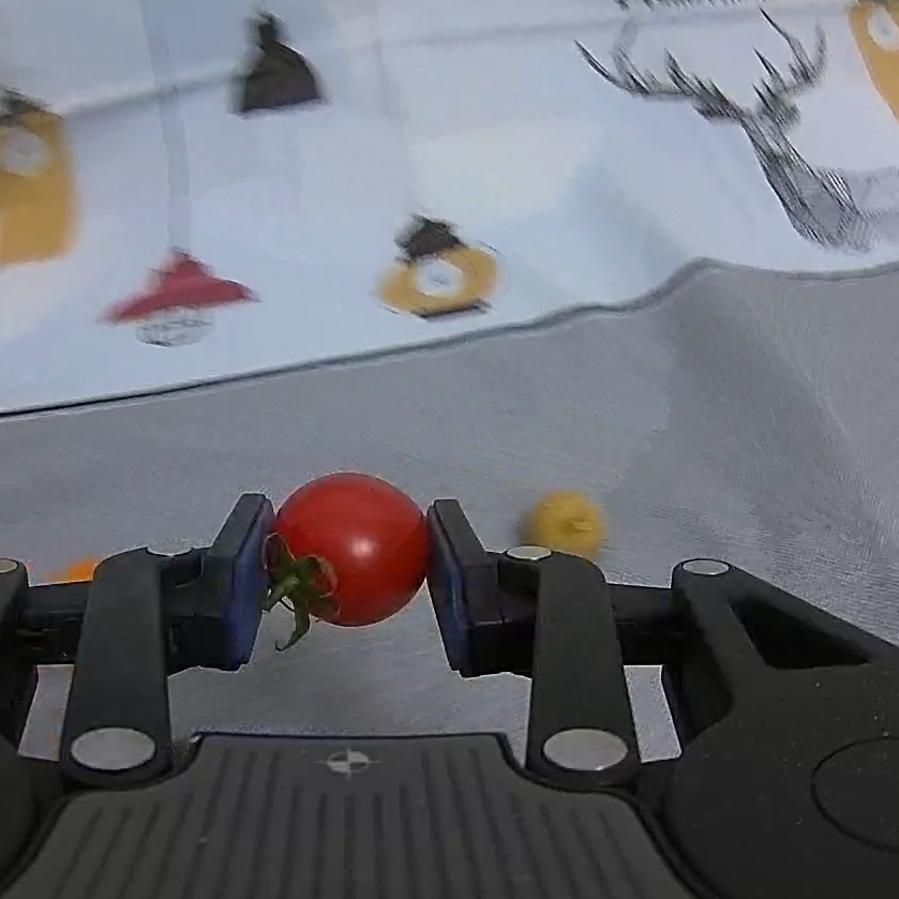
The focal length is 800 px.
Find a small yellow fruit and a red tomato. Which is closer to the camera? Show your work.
Small yellow fruit: at (564, 522), depth ≈ 25.5 cm
Red tomato: at (349, 547), depth ≈ 12.2 cm
Compare the depths: 12.2 < 25.5
Closer to the camera: red tomato
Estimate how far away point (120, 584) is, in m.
0.09
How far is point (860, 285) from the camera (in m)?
0.34
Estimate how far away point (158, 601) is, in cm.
8.4
